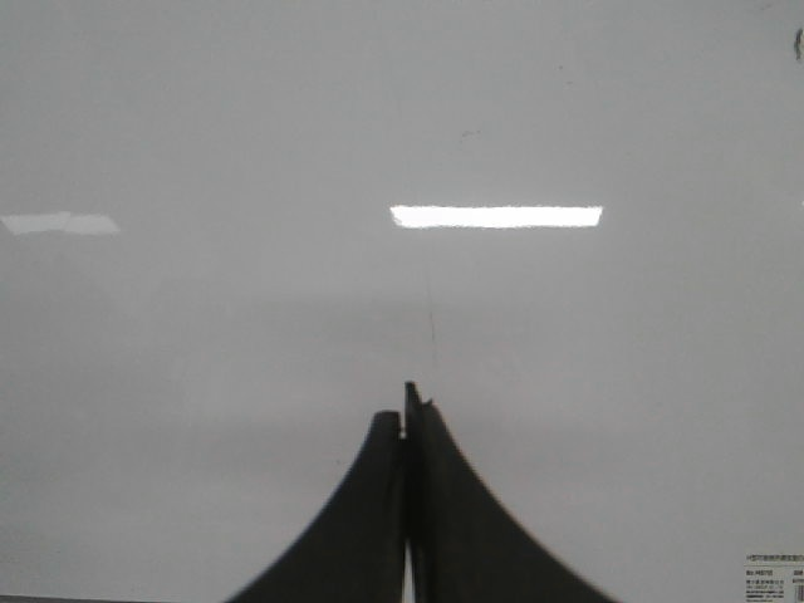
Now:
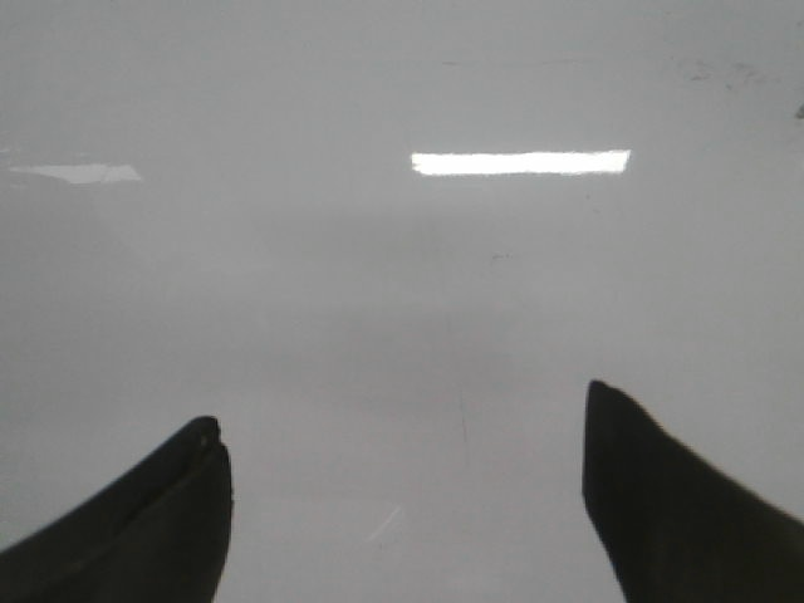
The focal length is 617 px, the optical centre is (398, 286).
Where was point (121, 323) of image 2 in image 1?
[60, 217]
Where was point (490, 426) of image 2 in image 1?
[461, 323]
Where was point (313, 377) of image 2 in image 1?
[269, 273]
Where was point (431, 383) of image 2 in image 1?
[397, 276]
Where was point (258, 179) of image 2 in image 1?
[214, 55]
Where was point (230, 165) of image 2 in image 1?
[185, 41]
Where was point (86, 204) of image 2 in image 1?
[29, 87]
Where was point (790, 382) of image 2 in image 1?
[778, 265]
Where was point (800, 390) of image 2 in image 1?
[789, 273]
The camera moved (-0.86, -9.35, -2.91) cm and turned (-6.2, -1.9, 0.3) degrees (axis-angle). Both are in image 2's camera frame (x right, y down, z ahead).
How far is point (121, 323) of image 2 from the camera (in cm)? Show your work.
Match in image 1: (60, 217)
Lens distortion: small
Corrected for the turn = (60, 217) rotated by (6.2, 1.9, -0.3) degrees = (80, 152)
Shift in y = 152 − 323 = -171 px
Pixels from centre = 152 − 286 = -134 px
Depth = (focal length × move down − pixels from centre × move ahead) / shift = (617 × (-9.35) − (-134) × (-2.91)) / (-171) = (-5768.95 − 389.94) / (-171) = -6158.89 / (-171) = 36.0 cm
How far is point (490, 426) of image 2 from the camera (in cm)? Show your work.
Match in image 1: (461, 323)
Lens distortion: small
Corrected for the turn = (461, 323) rotated by (6.2, 1.9, -0.3) degrees = (482, 256)
Shift in y = 256 − 426 = -170 px
Pixels from centre = 256 − 286 = -30 px
Depth = (focal length × move down − pixels from centre × move ahead) / shift = (617 × (-9.35) − (-30) × (-2.91)) / (-170) = (-5768.95 − 87.3) / (-170) = -5856.25 / (-170) = 34.4 cm
